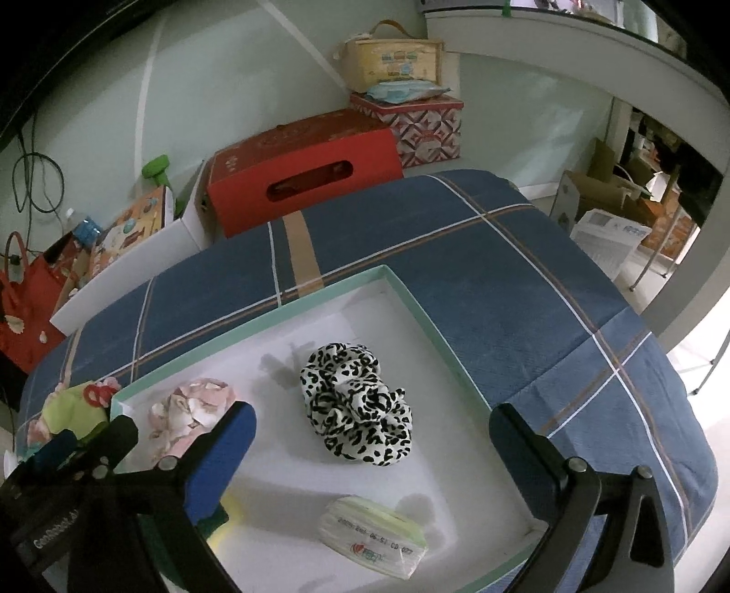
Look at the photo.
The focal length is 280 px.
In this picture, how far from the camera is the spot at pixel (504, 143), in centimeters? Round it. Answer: 76 cm
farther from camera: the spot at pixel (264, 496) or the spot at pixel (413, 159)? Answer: the spot at pixel (413, 159)
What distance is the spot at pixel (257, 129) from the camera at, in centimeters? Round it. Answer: 50 cm
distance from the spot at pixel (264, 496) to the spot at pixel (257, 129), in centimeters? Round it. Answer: 69 cm
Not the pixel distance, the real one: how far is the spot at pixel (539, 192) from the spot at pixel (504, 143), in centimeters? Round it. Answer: 38 cm
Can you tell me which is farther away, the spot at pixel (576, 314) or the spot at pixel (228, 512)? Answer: the spot at pixel (576, 314)
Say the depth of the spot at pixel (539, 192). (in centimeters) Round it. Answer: 100 cm
